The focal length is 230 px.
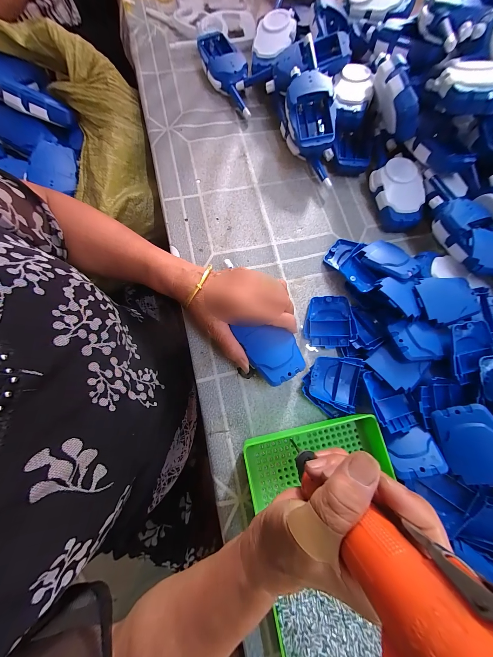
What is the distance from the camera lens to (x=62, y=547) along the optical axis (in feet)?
0.481

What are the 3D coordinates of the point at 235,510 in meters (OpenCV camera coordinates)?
(-0.012, 0.198, 0.251)

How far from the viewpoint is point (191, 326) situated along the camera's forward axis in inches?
11.58

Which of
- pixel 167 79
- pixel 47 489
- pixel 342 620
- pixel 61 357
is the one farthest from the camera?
pixel 167 79

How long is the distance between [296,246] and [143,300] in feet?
0.963

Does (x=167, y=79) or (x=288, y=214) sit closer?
(x=288, y=214)

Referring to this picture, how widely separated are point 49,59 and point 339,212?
0.525m

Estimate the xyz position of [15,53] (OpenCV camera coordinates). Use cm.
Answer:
(-37.1, -44.2, 37.1)

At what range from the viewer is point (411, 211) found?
1.013ft

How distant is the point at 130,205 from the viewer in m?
0.365

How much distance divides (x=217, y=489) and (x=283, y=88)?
0.549 m

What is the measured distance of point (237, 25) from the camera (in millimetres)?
394

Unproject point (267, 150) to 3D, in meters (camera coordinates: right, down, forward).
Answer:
(0.033, -0.284, 0.368)

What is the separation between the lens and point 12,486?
133mm

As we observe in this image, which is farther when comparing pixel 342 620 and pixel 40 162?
pixel 40 162

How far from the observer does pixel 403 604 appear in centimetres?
8.6

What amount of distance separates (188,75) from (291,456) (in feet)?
2.006

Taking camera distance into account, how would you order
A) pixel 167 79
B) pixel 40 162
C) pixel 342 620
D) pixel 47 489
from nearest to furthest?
pixel 47 489, pixel 342 620, pixel 40 162, pixel 167 79

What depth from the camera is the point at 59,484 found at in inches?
5.96

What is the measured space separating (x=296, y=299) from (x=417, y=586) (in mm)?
261

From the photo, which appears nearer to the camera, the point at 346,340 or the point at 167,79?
the point at 346,340

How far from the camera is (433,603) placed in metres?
0.081

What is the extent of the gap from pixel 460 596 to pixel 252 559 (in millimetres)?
123
